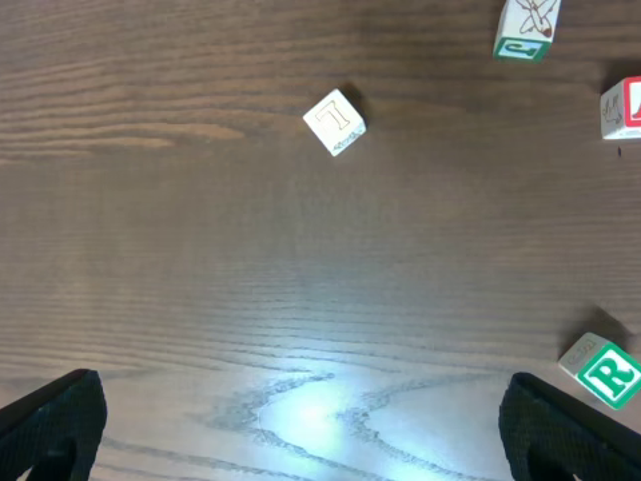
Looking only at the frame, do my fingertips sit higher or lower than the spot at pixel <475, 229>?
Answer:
Lower.
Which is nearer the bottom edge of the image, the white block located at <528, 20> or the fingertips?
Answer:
The fingertips.
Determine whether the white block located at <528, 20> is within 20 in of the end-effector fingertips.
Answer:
Yes.
